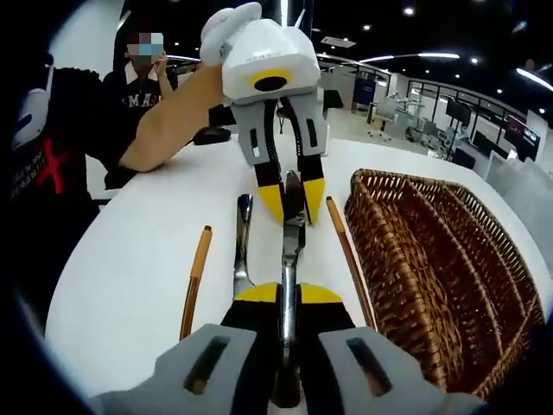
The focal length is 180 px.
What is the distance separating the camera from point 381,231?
127mm

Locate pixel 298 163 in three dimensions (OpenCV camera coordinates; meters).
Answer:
(0.012, -0.035, 0.167)

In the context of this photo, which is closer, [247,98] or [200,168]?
[247,98]

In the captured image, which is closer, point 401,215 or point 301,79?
point 301,79

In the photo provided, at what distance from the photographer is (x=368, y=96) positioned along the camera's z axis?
4.24 metres

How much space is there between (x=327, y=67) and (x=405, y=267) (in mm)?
5684

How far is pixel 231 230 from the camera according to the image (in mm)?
189

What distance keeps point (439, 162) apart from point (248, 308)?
0.69 m

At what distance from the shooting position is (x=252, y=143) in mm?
162

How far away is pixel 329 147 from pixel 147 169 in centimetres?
40.0

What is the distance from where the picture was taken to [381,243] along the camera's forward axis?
0.12 m

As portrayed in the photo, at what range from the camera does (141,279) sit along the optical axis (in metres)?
0.12

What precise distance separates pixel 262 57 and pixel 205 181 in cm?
22.1

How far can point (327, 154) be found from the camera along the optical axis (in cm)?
36.9

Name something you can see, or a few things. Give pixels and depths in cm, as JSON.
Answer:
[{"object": "wicker tray", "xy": [433, 277], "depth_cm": 12.8}, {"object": "steel utensil", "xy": [241, 250], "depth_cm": 16.3}]

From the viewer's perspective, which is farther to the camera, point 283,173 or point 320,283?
point 283,173

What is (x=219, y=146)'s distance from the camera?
1.269 ft

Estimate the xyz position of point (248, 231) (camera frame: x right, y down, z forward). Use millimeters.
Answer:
(-40, 32, 188)
